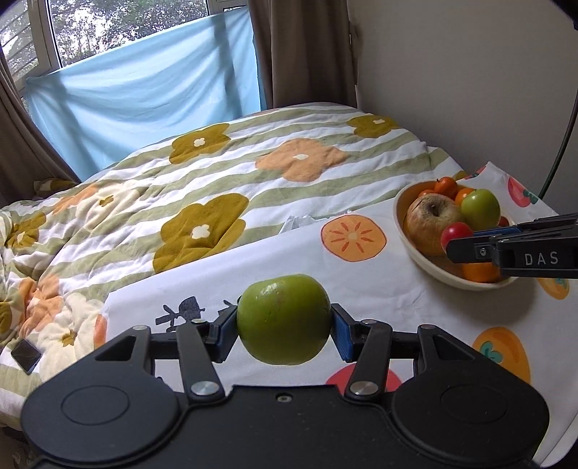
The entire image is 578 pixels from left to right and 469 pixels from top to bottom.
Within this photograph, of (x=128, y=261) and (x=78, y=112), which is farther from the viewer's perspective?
(x=78, y=112)

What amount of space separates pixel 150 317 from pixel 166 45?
56.34 inches

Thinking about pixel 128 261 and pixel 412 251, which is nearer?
pixel 412 251

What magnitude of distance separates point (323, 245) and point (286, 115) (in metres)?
0.97

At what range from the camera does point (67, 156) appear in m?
1.11

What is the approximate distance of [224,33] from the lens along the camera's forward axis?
1.08 m

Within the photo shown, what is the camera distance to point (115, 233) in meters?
0.73

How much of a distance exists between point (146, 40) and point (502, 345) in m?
1.69

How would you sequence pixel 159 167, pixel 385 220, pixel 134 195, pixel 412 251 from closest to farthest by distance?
1. pixel 412 251
2. pixel 385 220
3. pixel 134 195
4. pixel 159 167

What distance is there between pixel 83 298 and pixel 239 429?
75.0 centimetres

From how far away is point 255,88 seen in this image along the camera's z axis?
4.518 feet

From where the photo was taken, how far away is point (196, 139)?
1053 mm

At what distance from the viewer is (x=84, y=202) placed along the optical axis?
81.8 centimetres

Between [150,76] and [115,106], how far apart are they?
0.25m

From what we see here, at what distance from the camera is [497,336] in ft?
0.72

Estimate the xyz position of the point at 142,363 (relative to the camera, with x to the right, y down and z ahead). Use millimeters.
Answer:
(-46, 36, 72)

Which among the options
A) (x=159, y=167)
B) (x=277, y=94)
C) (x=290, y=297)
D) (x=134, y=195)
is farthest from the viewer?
(x=277, y=94)

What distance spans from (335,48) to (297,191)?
1076 millimetres

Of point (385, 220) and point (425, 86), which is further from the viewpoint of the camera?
point (425, 86)

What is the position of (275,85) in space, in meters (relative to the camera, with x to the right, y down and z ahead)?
(-0.051, -0.884, 1.255)

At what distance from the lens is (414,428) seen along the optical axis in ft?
0.14

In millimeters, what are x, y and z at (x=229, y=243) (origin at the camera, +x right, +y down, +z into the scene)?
(-127, -14, 606)

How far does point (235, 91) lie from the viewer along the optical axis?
52.93 inches
